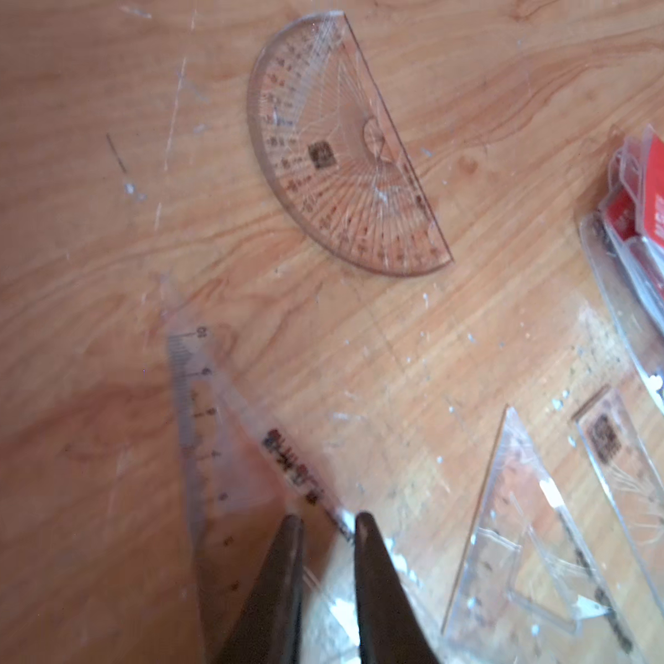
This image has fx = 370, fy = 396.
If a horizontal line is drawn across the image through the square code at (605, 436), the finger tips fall below it.
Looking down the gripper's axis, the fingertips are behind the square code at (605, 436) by 2.0 inches.
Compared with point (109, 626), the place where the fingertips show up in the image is higher.
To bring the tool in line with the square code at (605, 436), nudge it right.
